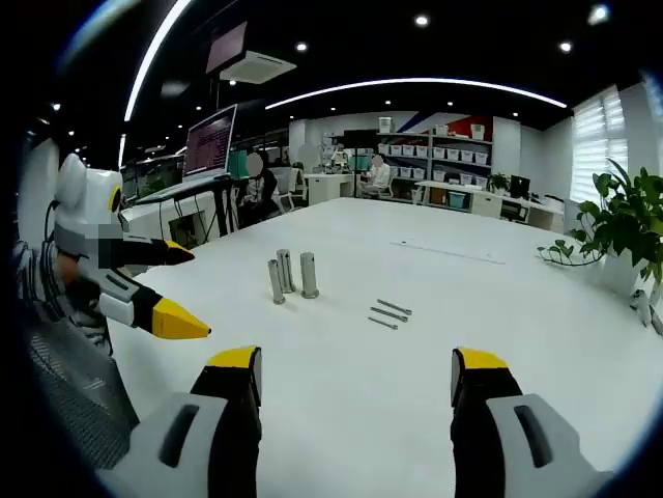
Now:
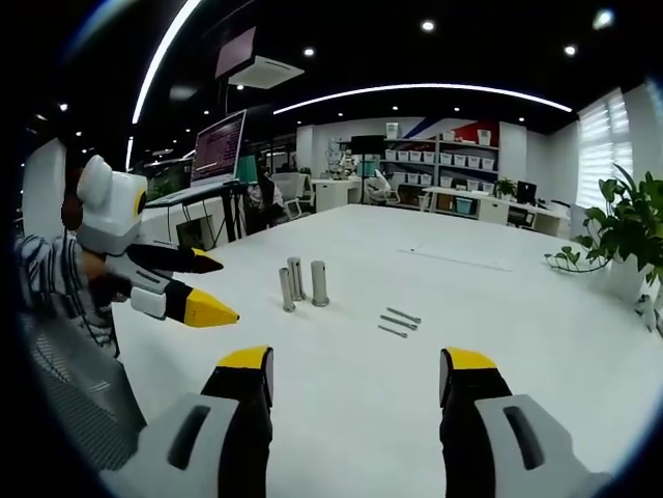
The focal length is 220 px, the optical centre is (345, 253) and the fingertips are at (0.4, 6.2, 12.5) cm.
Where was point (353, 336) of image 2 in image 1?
[343, 328]
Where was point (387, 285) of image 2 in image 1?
[379, 277]
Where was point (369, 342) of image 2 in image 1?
[360, 335]
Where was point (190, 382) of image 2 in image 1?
[179, 381]
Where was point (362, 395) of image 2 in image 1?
[353, 388]
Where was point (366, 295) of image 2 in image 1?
[357, 286]
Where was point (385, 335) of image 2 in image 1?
[376, 327]
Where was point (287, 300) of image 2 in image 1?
[277, 292]
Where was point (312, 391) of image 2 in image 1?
[302, 385]
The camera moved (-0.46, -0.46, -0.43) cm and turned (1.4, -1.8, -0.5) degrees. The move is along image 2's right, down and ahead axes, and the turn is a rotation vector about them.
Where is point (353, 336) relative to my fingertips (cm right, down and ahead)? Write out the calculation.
In image 1: (343, 328)
Lens distortion: small
With the camera's turn undone = (343, 328) rotated by (-1.4, 1.8, 0.5) degrees = (349, 334)
Disparity in x = 349 - 353 = -4 px, too small to triangulate
Depth ≈ 25.2 cm
Right of the camera ≈ 1.0 cm
Down from the camera ≈ 10.0 cm
From the fingertips = (right, down, depth) - fingertips = (1.0, 10.0, 25.2) - (0.4, 6.2, 12.5) = (0.6, 3.8, 12.7) cm
Between the fingers? no
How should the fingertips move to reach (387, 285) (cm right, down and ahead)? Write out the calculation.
In image 1: (379, 277)
Lens distortion: small
With the camera's turn undone = (379, 277) rotated by (-1.4, 1.8, 0.5) degrees = (386, 283)
Disparity in y = 283 - 285 = -2 px, too small to triangulate
Depth ≈ 37.1 cm
Right of the camera ≈ 7.4 cm
Down from the camera ≈ 5.5 cm
From the fingertips = (right, down, depth) - fingertips = (7.4, 5.5, 37.1) - (0.4, 6.2, 12.5) = (7.0, -0.7, 24.6) cm
Between the fingers? no
